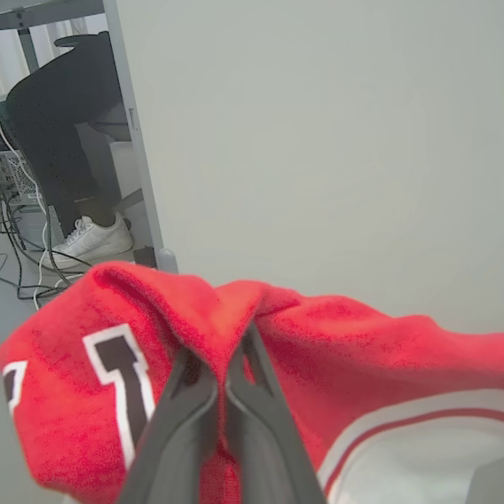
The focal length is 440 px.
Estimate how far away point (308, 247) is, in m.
0.725
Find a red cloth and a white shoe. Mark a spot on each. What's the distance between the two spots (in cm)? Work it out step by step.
Red cloth: at (363, 360), depth ≈ 11.2 cm
White shoe: at (95, 243), depth ≈ 147.7 cm
Difference across the image ≈ 48.5 cm
Depth difference = 147.7 − 11.2 = 136.5 cm
Straight-line distance = √(difference across the image² + depth difference²) = √(48.5² + 136.5²) = 144.9 cm
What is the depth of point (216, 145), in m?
0.709
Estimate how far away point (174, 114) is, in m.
0.715
